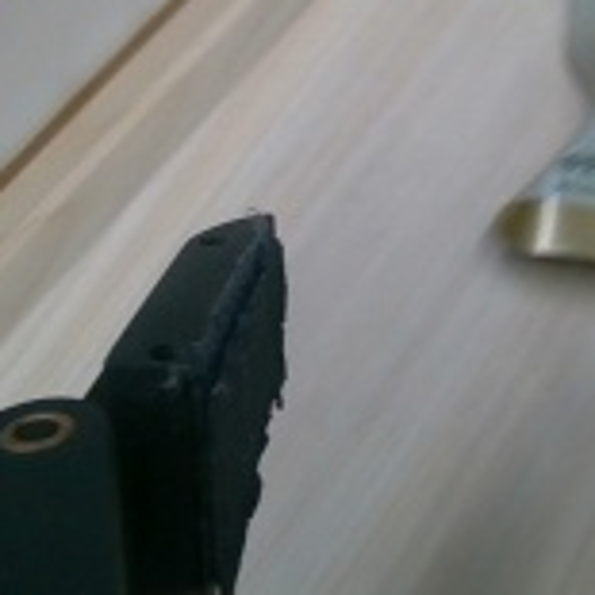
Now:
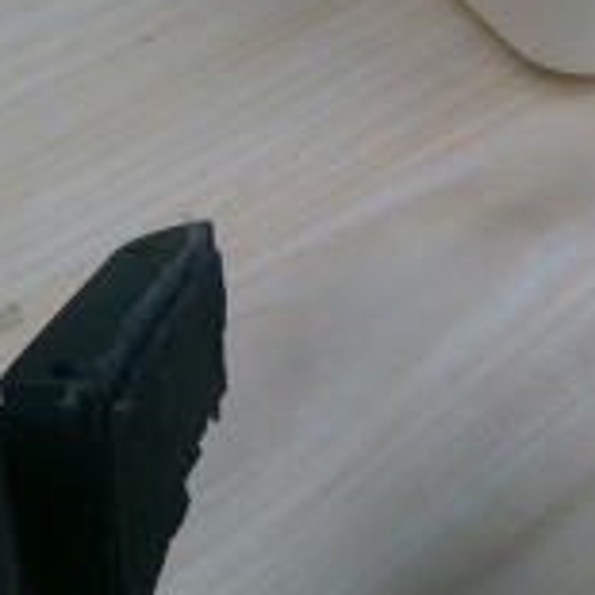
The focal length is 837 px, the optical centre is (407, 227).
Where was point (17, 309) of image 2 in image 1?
out of view
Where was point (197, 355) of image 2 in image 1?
on the gripper
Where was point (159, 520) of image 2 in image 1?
on the gripper
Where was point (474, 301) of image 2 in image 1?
out of view
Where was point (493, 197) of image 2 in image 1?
out of view
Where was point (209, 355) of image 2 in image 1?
on the gripper
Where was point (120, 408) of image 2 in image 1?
on the gripper
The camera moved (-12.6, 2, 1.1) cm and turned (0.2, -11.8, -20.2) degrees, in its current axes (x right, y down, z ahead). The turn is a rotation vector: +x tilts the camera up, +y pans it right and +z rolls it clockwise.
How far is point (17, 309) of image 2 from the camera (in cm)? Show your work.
Same point in image 1: out of view, so can't triangulate
Depth ≈ 17.7 cm
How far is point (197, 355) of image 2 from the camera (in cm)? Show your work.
Same point in image 1: it moves with the camera, so can't triangulate
Depth ≈ 9.4 cm
